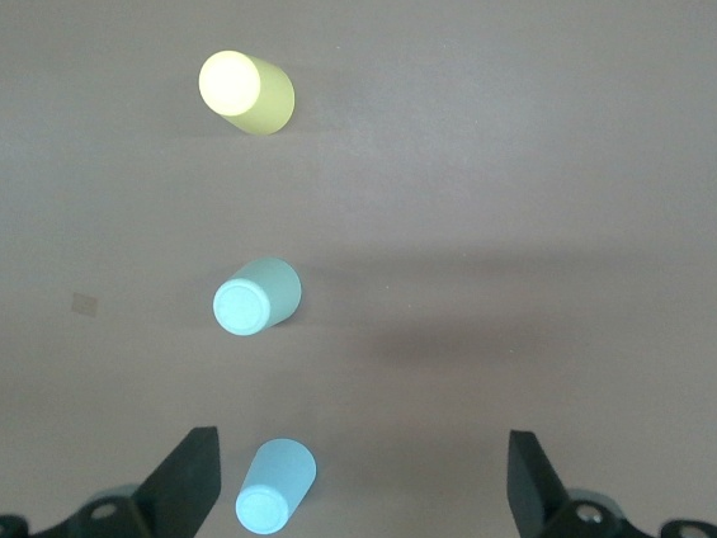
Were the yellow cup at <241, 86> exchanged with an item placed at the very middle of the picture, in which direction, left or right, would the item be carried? Left
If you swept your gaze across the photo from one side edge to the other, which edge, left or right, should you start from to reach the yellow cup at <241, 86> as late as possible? Right
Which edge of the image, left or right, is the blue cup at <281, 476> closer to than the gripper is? Left
